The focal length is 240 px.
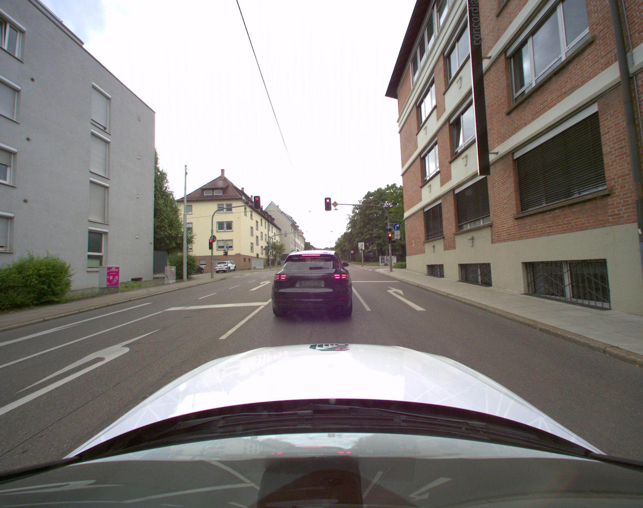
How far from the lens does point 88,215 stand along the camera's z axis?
13144mm

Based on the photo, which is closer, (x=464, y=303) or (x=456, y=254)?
(x=464, y=303)

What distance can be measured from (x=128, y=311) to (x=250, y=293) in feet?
13.1

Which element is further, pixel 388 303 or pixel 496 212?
pixel 496 212

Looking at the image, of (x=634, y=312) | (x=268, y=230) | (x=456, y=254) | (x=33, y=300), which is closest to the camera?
(x=634, y=312)

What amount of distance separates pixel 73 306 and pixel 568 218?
16.1 m

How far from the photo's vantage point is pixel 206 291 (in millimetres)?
11920

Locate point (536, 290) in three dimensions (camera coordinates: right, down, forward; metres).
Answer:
(6.74, 1.21, 7.69)

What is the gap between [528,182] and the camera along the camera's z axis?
25.6 feet

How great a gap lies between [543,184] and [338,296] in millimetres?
7176

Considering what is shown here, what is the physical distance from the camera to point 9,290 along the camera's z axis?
7.88 meters

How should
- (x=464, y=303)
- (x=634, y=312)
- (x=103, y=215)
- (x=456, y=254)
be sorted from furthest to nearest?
(x=103, y=215) > (x=456, y=254) > (x=464, y=303) > (x=634, y=312)

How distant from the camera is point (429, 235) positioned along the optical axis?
615 inches

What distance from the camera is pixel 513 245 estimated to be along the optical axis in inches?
328

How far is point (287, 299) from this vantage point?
5.42m

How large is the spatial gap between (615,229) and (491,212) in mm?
4169

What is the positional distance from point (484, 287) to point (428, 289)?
2.02 m

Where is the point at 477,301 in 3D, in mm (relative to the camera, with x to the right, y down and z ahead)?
(4480, 1423, 7134)

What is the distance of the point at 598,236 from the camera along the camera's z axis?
18.8ft

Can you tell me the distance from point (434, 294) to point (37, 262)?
47.5ft

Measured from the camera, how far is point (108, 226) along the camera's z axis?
14.4 metres

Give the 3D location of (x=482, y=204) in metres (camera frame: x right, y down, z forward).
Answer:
(6.62, -2.03, 10.16)

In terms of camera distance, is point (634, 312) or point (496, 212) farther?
point (496, 212)
